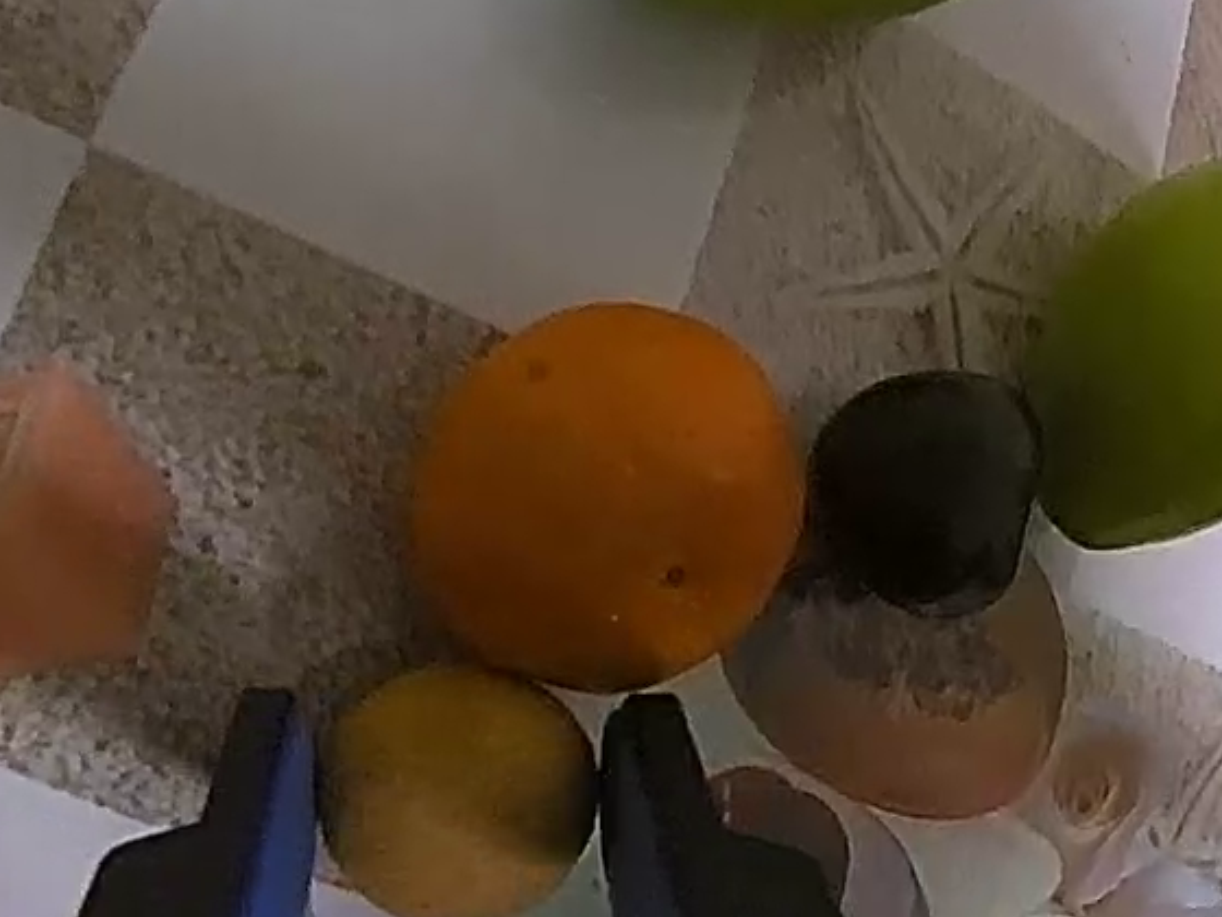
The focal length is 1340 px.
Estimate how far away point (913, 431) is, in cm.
13.8
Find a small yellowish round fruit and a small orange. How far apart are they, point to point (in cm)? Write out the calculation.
Small yellowish round fruit: at (461, 784), depth ≈ 11.7 cm
Small orange: at (607, 498), depth ≈ 11.5 cm
Difference across the image ≈ 2.9 cm
Depth difference = 11.7 − 11.5 = 0.2 cm
Distance = √(difference across the image² + depth difference²) = √(2.9² + 0.2²) = 2.9 cm
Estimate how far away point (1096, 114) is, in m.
0.174
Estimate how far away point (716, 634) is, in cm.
12.1
